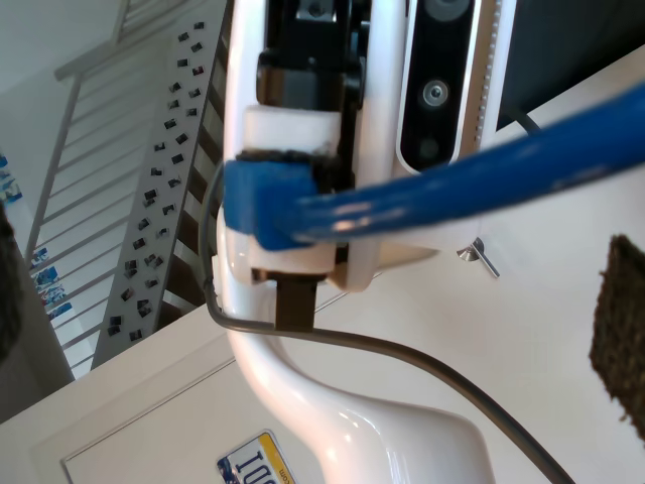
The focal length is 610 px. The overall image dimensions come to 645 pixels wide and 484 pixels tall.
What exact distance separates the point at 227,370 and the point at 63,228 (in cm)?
222.5

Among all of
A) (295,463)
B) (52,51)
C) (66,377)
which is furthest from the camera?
(52,51)

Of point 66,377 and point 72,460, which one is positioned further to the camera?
point 66,377

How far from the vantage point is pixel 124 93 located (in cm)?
348.6

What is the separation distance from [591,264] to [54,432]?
135.2 centimetres

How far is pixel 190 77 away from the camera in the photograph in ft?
11.164

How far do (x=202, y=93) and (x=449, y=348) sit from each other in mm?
2365

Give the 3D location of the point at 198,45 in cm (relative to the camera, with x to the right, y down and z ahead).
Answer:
(-73.7, -108.6, 345.7)

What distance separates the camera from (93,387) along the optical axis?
1.504m

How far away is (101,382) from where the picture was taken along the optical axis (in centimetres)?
150.3

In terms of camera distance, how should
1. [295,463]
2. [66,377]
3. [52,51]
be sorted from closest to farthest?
1. [295,463]
2. [66,377]
3. [52,51]

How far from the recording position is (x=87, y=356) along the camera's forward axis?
287.8 centimetres

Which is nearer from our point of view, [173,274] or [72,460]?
[72,460]

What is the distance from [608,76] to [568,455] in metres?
0.957

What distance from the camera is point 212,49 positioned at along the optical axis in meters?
3.435

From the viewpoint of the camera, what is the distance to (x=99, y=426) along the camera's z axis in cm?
147.2

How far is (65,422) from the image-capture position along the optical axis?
1.488 m

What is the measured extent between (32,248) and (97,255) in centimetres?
47.5

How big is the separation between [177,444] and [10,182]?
8.860 ft

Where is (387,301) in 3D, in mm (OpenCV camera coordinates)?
(149, 161, 1584)

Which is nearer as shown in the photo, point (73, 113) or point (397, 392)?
point (397, 392)

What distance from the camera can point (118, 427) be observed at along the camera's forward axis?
1.467 metres

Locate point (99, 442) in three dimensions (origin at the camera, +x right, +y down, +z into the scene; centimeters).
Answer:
(-54.5, 47.9, 146.5)
